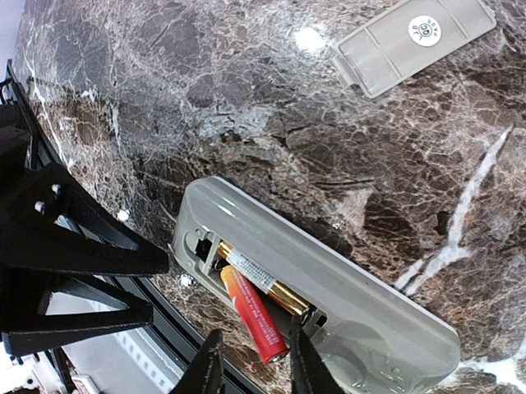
The up/down move of the end effector in its own frame that lines it up with the grey plastic cover @ column 417, row 32 is eleven centimetres up.
Along where the gripper points, the separation between its tips and the grey plastic cover @ column 417, row 32 is three centimetres.
In the gripper's forward direction, the gap from the tips to the slim red cylindrical battery measures one centimetre.
